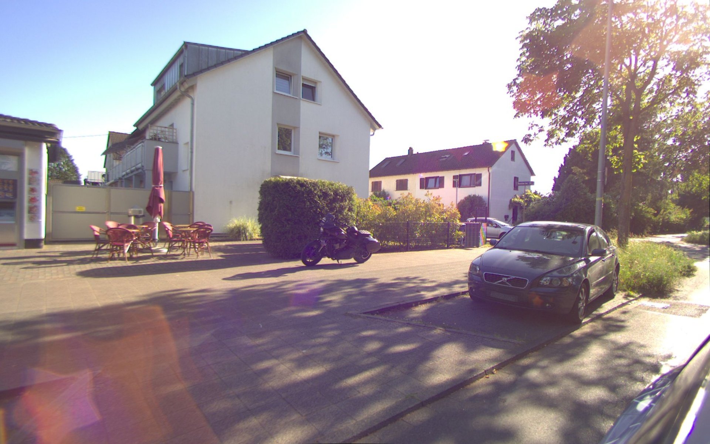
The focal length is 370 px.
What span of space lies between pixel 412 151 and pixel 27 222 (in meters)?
41.2

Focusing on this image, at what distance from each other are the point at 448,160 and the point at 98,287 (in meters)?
36.9

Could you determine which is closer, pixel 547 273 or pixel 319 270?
pixel 547 273

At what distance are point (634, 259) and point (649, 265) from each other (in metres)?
0.95

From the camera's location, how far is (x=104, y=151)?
26722mm

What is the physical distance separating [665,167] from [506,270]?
3916 cm

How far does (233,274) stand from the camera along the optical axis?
25.4 feet

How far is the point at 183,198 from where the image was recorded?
15.2 metres

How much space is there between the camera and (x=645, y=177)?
36.3 metres

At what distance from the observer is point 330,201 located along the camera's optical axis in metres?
10.8

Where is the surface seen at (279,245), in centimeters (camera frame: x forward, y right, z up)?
(1001, -194, -73)

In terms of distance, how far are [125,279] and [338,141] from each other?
14.8m

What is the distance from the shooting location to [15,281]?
252 inches

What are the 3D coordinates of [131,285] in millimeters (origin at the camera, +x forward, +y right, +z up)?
(6353, -3793, -1134)

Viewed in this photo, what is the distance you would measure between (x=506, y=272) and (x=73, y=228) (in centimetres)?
1421

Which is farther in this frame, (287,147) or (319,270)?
(287,147)

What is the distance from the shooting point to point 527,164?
3870cm

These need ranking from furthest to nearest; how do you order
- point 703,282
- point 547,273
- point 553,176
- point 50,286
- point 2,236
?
point 553,176, point 2,236, point 703,282, point 50,286, point 547,273

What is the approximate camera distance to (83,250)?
1032cm

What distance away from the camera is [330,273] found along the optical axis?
26.1 ft

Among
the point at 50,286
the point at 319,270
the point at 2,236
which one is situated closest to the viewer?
the point at 50,286

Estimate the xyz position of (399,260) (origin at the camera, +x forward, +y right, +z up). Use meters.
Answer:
(10.45, 1.40, -1.18)

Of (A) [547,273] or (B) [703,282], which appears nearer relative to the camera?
(A) [547,273]
